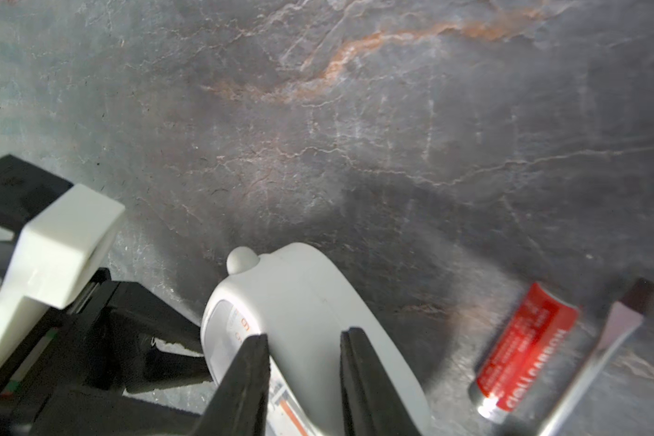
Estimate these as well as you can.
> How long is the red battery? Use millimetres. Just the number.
52
